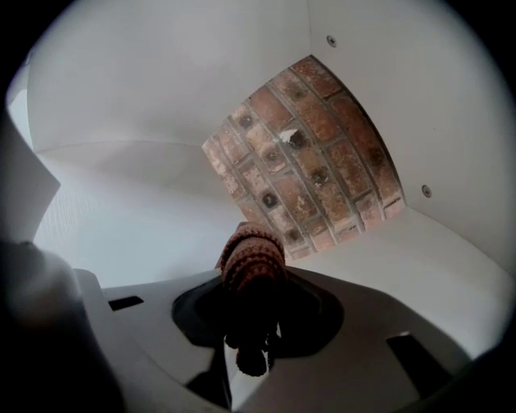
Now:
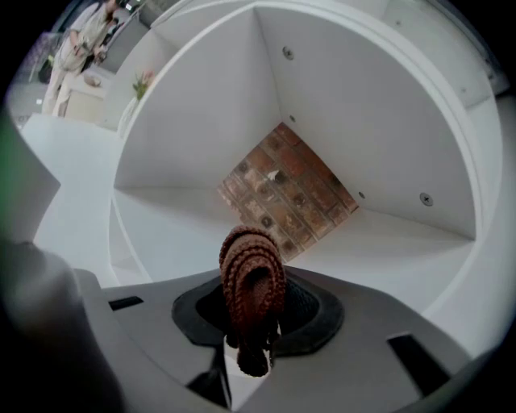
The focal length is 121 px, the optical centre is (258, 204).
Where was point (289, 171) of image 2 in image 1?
[313, 132]
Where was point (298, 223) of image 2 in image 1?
[313, 209]
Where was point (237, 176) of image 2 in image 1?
[236, 133]
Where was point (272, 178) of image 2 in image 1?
[285, 140]
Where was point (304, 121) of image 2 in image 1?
[355, 40]
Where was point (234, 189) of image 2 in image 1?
[231, 151]
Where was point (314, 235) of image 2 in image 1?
[331, 229]
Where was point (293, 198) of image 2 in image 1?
[311, 173]
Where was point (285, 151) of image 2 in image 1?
[309, 103]
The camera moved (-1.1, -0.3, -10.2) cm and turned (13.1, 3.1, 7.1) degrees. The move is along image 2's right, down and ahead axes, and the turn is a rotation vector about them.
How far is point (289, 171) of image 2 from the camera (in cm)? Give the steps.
In image 1: (313, 132)
Lens distortion: too large to triangulate
Depth by eye ~ 33.6 cm
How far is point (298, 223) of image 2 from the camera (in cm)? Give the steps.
In image 1: (313, 209)
Lens distortion: small
Without the rotation = (313, 209) rotated by (-13.1, -3.1, -7.1) degrees = (309, 230)
Disparity in x = 309 - 298 = 11 px
Pixels from centre = 309 - 258 = 51 px
Depth = (focal length * move right - pixels from centre * move ahead) / disparity = (121 * (-1.1) - 51 * (-10.2)) / 11 = (-133.1 - (-520.2)) / 11 = 387.1 / 11 = 35.2 cm
